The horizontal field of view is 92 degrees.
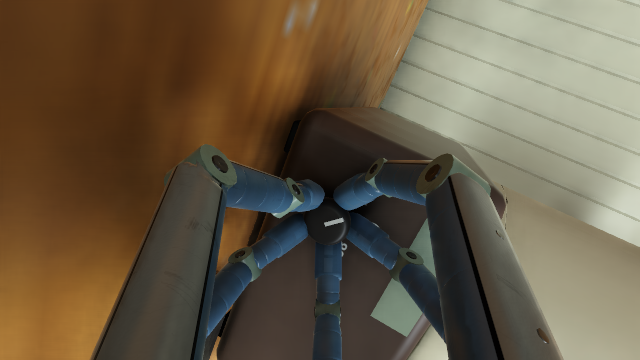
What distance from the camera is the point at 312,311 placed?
0.20m

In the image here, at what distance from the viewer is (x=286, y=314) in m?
0.21

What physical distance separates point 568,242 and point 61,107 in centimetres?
26.7

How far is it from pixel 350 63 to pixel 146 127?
7.54 inches

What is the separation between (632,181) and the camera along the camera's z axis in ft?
1.44

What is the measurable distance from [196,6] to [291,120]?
0.347 feet

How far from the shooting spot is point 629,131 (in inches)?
16.86

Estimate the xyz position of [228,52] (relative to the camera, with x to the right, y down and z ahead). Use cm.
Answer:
(-3.2, -4.5, 10.9)

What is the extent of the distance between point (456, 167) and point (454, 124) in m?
0.46

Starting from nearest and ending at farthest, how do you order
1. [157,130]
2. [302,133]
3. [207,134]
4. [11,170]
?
[11,170], [157,130], [207,134], [302,133]

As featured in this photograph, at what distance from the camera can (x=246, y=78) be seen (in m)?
0.13

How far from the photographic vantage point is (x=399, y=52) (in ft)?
1.45

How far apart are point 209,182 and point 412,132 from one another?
213 millimetres

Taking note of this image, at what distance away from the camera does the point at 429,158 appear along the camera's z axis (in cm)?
16.8

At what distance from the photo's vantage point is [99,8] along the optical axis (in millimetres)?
65

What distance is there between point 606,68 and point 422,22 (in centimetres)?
25.5

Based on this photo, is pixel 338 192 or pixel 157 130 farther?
pixel 338 192

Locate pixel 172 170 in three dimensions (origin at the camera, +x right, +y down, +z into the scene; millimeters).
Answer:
(-40, -3, 84)

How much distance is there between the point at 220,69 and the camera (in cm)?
10.9

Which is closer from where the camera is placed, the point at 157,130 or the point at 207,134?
the point at 157,130

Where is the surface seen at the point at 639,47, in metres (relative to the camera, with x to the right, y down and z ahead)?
(0.418, -0.173, 0.406)

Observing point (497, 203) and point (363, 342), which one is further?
point (363, 342)

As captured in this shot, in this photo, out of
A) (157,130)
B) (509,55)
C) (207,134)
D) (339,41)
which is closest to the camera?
(157,130)
